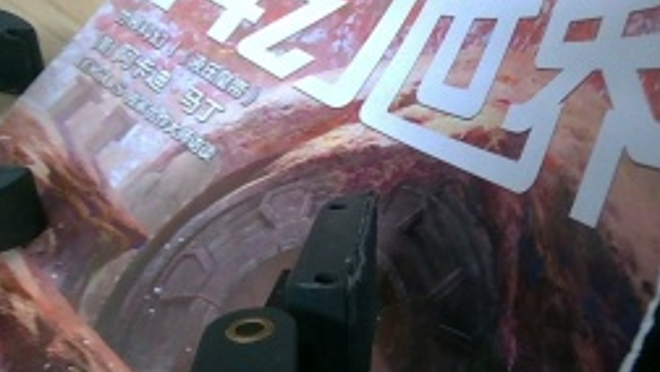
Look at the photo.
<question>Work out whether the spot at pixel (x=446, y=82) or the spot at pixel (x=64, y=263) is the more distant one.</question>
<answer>The spot at pixel (x=64, y=263)</answer>
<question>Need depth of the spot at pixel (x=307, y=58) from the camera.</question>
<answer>Approx. 6in</answer>
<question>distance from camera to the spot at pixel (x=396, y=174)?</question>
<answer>Approx. 4in</answer>
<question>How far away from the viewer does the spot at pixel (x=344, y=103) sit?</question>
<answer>Approx. 6in</answer>
